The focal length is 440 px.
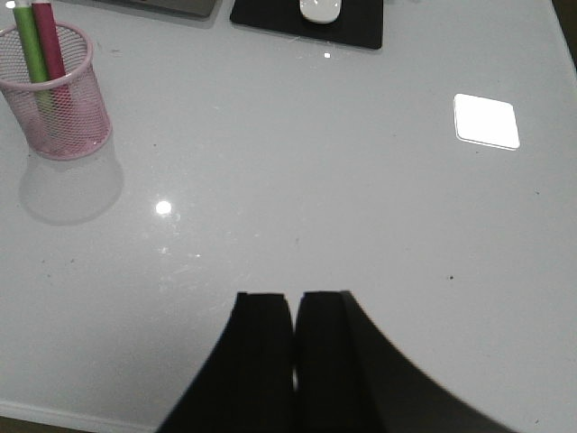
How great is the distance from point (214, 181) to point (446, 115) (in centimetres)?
29.8

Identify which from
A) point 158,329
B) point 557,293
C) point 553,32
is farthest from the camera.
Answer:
point 553,32

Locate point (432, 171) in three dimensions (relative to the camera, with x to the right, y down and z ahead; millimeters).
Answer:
(162, -38, 493)

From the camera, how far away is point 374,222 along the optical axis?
17.62 inches

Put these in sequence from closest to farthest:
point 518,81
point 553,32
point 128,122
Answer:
point 128,122 < point 518,81 < point 553,32

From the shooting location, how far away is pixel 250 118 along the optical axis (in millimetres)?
505

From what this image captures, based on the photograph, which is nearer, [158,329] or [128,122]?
[158,329]

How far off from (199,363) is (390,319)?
16.7cm

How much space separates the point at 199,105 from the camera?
0.506m

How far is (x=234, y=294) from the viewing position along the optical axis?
38.9cm

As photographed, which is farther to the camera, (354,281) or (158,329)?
(354,281)

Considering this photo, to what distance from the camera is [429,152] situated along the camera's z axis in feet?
1.667

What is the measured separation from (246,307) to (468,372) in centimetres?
33.5

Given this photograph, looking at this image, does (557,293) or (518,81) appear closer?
(557,293)

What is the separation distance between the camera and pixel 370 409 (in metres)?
0.071

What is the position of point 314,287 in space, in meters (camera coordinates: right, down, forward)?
(0.026, 0.073, 0.402)

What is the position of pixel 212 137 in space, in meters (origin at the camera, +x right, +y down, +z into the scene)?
(-0.080, -0.075, 0.484)

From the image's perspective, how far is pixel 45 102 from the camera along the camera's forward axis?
1.251 feet

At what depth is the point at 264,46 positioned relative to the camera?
0.578 meters

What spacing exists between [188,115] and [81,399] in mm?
297

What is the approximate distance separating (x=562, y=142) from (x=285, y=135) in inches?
13.31

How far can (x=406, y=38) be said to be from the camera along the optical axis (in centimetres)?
62.2

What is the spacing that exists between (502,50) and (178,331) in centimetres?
57.5
